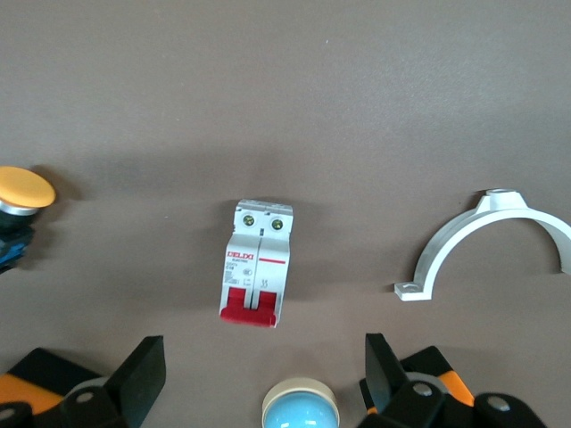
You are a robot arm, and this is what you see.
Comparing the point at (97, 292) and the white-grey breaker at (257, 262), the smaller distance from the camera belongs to the white-grey breaker at (257, 262).
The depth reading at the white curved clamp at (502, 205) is 23.9 centimeters.
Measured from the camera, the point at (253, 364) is 28.4 centimeters away.
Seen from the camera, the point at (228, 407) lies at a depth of 29.3 centimeters.
